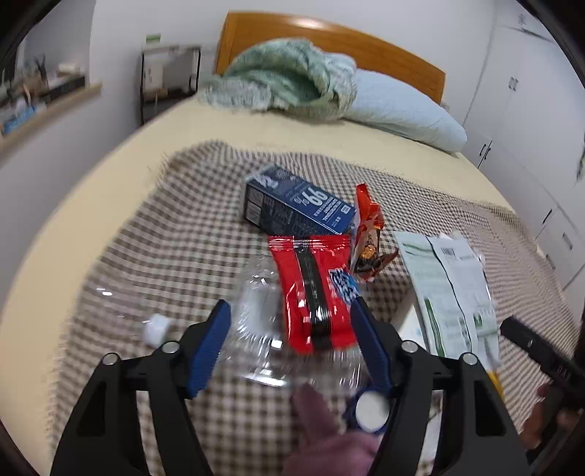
What depth does the camera see the surface at (x=187, y=352) at? In mm, please.
71 millimeters
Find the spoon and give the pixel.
I can't see the spoon here.
How far away from the viewer does the dark blue carton sit? In mm, please.
229 millimeters
